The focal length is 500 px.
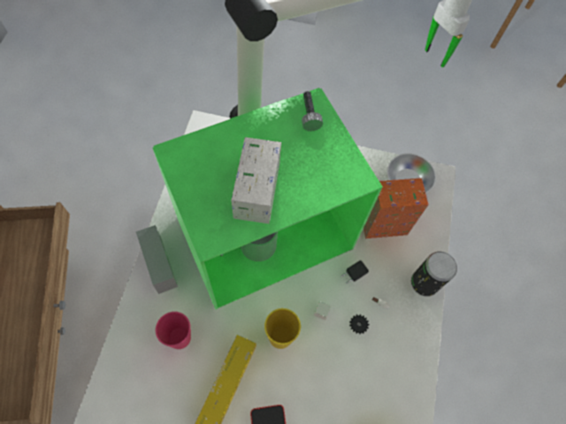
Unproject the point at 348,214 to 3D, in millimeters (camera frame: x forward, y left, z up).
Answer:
(1097, -144, -5)

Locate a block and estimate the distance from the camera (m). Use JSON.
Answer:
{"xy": [322, 310], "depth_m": 1.079}

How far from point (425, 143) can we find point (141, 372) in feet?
5.572

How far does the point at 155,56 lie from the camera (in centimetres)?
243.5

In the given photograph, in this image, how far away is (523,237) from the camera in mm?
2099

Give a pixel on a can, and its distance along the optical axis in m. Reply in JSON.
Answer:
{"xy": [433, 274], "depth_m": 1.026}

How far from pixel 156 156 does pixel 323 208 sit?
31.4cm

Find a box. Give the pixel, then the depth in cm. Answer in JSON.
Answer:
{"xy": [256, 180], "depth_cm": 80.7}

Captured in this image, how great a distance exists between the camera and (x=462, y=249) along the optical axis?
206.3cm

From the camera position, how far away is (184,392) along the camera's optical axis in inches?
40.19

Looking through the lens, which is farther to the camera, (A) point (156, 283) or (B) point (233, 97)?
(B) point (233, 97)

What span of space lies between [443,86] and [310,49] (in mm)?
679

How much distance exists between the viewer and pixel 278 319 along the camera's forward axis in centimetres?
104.2

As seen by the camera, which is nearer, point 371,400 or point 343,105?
point 371,400

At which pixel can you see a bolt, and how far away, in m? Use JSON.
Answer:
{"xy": [311, 117], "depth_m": 0.905}

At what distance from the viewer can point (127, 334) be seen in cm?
106.6

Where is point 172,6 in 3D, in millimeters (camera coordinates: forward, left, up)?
(2585, 578, 1070)

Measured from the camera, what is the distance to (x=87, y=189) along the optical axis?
210.9cm

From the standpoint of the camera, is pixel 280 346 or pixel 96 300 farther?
pixel 96 300

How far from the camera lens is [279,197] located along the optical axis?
0.875m

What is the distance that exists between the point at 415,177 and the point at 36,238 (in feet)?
3.795
